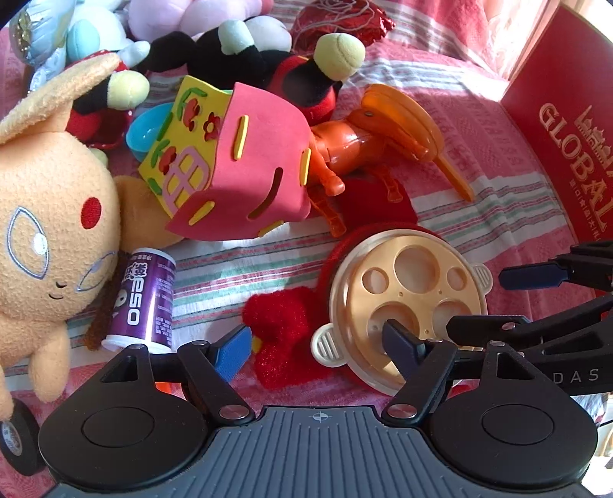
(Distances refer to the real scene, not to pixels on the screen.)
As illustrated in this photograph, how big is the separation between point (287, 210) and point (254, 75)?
0.14 metres

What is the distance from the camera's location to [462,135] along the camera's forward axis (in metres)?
0.30

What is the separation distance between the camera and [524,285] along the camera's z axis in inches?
6.54

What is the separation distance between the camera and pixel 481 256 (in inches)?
9.02

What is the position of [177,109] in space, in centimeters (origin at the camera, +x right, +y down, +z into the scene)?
(-9.4, -10.1, 15.6)

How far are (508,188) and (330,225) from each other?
8.73 inches

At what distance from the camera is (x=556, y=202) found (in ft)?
0.91

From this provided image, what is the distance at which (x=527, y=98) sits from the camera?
29.6 centimetres

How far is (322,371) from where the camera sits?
16.3 cm

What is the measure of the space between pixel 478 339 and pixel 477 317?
1.2 centimetres

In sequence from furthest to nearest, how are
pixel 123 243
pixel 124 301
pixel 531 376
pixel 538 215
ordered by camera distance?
pixel 538 215 → pixel 123 243 → pixel 124 301 → pixel 531 376

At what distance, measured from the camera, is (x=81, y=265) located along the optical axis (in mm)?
116

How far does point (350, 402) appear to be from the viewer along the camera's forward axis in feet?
0.56

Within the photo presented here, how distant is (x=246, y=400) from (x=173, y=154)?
163 mm

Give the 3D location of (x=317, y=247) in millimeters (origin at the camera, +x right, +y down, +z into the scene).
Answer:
(-1, -9, 215)

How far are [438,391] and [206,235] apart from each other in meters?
0.14

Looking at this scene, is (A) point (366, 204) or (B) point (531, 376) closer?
(B) point (531, 376)

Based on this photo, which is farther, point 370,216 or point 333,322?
point 370,216

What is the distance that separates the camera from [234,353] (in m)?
0.12

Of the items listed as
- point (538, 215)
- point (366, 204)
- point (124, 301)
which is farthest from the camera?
point (538, 215)

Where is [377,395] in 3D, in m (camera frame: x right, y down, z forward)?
(0.040, 0.091, 0.174)
